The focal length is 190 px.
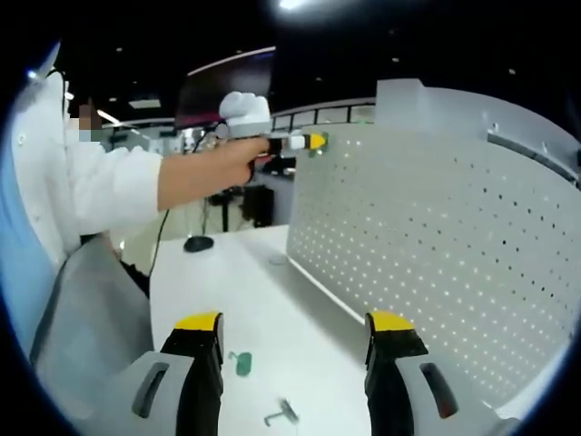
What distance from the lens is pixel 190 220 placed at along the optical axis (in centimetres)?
276.9

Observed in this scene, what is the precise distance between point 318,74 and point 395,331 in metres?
3.725

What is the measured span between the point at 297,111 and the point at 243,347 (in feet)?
17.630

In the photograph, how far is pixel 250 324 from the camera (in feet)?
1.032

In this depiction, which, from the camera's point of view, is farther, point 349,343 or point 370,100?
point 370,100

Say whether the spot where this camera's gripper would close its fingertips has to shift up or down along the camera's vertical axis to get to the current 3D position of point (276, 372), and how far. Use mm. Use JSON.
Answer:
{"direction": "down", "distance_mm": 168}

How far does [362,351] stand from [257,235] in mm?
520

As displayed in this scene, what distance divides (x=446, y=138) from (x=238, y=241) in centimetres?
62.2

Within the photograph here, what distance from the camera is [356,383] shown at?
0.209 meters

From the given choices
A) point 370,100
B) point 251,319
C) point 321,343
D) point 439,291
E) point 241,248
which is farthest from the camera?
point 370,100

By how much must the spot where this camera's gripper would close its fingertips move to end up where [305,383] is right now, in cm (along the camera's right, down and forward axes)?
(0.6, 17.9, 8.4)

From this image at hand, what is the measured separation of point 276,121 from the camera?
5.078m

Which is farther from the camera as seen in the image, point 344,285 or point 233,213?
point 233,213

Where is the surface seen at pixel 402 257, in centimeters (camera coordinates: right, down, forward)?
(17.3, 5.3, 27.0)

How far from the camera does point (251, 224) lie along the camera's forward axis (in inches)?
110.51

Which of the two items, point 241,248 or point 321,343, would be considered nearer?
point 321,343

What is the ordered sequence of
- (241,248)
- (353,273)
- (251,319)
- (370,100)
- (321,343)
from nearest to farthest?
1. (321,343)
2. (251,319)
3. (353,273)
4. (241,248)
5. (370,100)

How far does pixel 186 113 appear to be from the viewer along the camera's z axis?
746 millimetres

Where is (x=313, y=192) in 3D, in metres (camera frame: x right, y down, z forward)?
(0.045, -0.074, 0.436)

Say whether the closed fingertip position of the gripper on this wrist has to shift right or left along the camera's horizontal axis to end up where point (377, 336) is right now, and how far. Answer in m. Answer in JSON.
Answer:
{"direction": "right", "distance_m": 0.027}

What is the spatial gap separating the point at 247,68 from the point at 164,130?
5.346 metres

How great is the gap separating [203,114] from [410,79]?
281.5cm

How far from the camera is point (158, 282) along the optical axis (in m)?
0.359

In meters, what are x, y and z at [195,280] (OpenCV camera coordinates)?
(-0.233, 0.132, 0.402)

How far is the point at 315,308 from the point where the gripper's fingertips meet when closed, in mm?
282

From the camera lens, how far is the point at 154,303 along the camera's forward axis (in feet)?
0.975

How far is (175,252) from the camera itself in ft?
1.621
